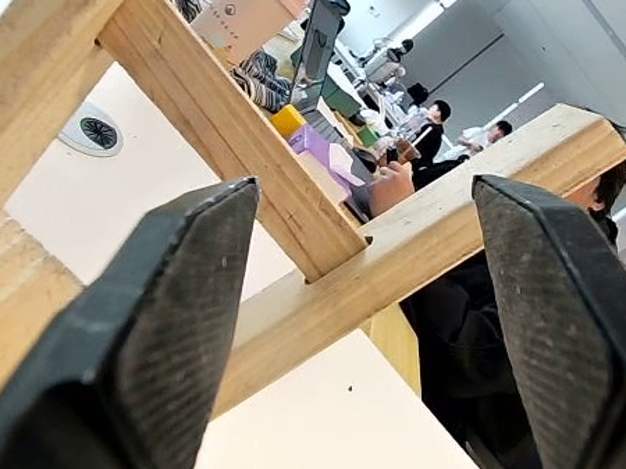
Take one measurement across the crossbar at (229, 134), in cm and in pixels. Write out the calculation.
Physical size ≈ 2.6 cm
Edges: (203, 157), (258, 110)
Size in pixels = sqrt((258 - 203)^2 + (157 - 110)^2) = 72 px
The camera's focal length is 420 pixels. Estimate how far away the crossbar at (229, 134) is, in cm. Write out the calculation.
Depth = focal length * physical size / size in pixels = 420 * 2.6 / 72 = 15.2 cm
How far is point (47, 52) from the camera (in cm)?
12.0
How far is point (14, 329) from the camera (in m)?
0.173
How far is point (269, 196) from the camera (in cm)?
15.0
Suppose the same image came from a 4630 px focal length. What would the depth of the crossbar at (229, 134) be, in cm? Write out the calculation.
Depth = focal length * physical size / size in pixels = 4630 * 2.6 / 72 = 167.2 cm
